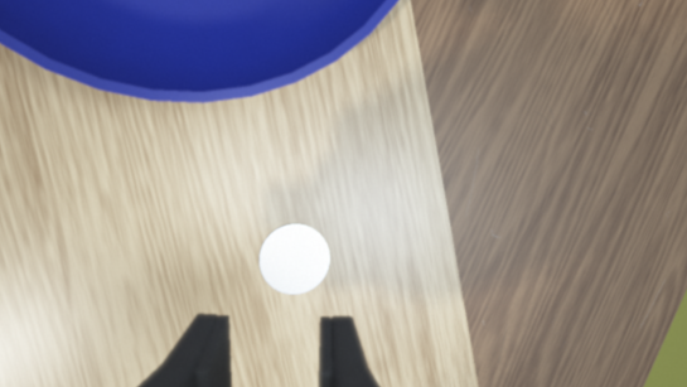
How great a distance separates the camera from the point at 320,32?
150 mm

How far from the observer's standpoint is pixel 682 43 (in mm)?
209

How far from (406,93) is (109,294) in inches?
4.94

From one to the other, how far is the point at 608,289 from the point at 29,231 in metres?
0.22

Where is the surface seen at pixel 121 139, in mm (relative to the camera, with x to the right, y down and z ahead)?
(-73, -18, 157)

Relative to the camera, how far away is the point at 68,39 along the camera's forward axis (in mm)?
134

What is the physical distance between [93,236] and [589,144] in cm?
19.1

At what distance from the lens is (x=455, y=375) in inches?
7.45

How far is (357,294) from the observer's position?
0.584ft

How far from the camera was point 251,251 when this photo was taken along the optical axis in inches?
6.62

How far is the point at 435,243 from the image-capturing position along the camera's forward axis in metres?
0.18

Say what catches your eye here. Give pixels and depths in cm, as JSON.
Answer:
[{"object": "coin", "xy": [294, 259], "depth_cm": 17.0}]

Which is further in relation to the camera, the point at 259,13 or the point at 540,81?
the point at 540,81

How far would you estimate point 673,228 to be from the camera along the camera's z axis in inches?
8.33

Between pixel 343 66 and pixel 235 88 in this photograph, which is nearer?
pixel 235 88

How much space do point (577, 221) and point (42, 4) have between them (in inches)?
8.05

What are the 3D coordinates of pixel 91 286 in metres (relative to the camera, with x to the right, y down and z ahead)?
(-0.083, 0.031, 0.156)
